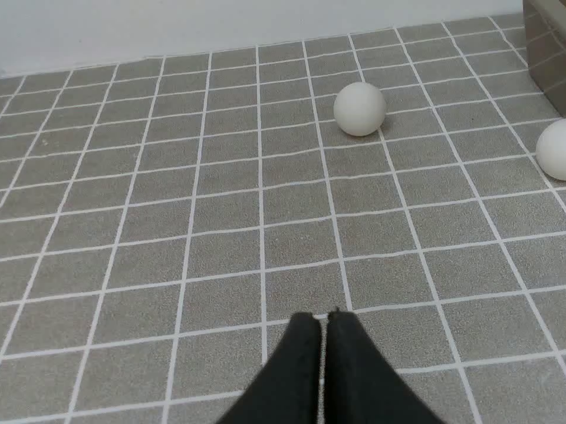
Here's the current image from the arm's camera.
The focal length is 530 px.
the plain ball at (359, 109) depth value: 39.0 centimeters
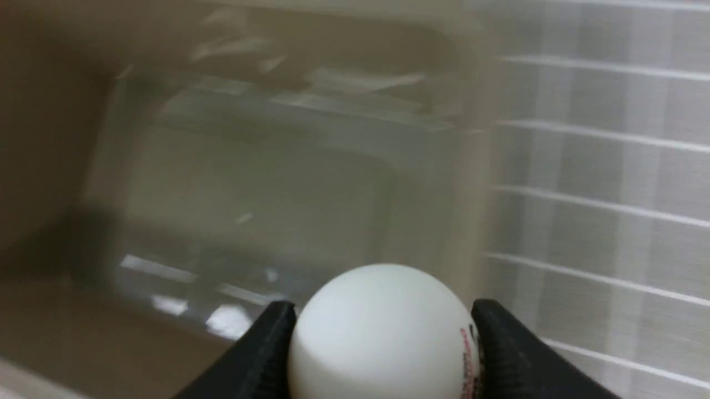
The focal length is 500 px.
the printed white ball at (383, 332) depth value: 9.0 centimeters
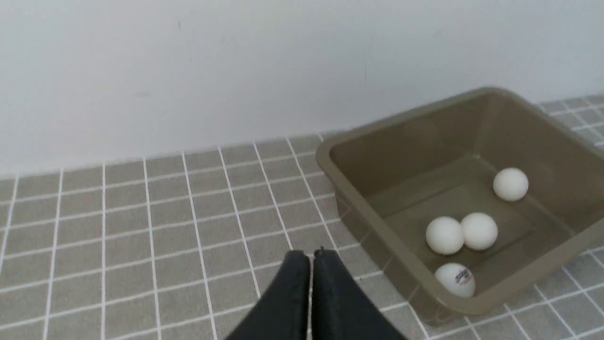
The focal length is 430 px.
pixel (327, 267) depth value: 10.3 centimeters
